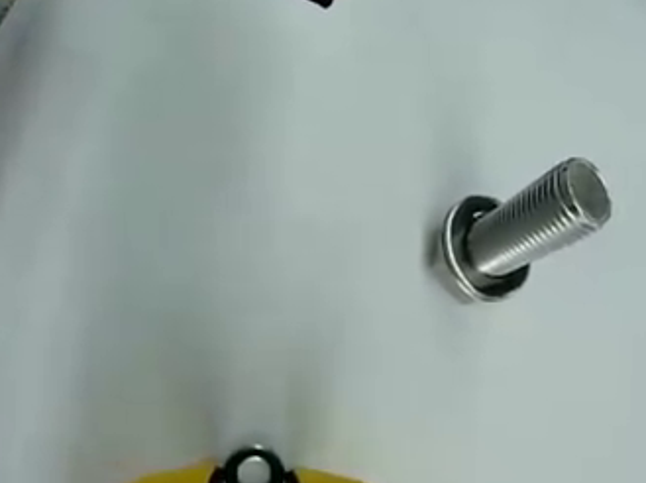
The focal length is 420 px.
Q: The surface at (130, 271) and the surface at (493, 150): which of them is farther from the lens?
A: The surface at (493, 150)
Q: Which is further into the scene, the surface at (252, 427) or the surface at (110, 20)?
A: The surface at (110, 20)
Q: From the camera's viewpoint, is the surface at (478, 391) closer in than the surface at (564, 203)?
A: Nope
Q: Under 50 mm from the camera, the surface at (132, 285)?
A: Nope
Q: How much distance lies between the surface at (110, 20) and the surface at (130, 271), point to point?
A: Approx. 127 mm
